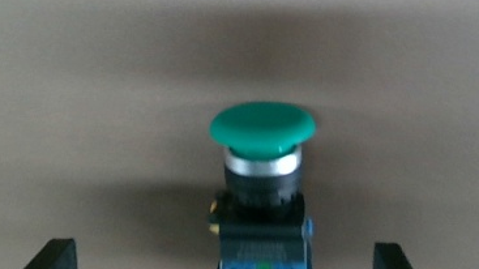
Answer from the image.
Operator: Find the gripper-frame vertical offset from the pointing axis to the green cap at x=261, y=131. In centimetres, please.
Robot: 3.7 centimetres up
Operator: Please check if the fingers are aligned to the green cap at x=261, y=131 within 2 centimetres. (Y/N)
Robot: N
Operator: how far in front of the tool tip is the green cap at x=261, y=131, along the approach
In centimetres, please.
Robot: 1.8 centimetres
